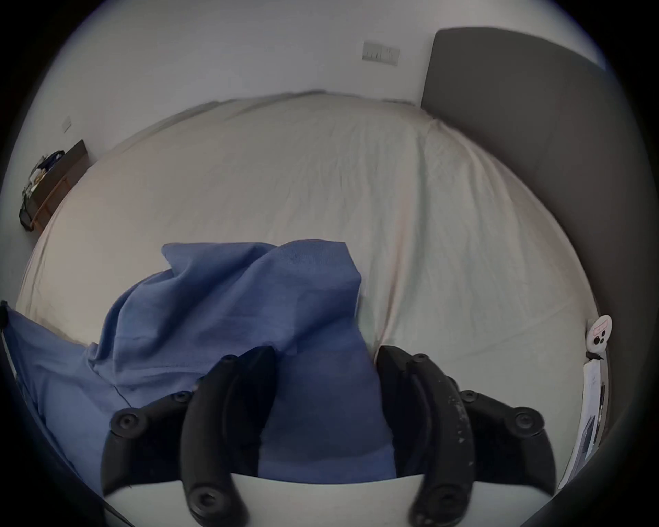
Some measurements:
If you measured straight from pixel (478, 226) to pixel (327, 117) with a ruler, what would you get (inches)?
16.0 in
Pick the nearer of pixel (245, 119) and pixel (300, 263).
pixel (300, 263)
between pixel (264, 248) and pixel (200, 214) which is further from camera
pixel (200, 214)
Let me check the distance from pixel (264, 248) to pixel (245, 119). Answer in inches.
18.7 in
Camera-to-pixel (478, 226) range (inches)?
7.4 in
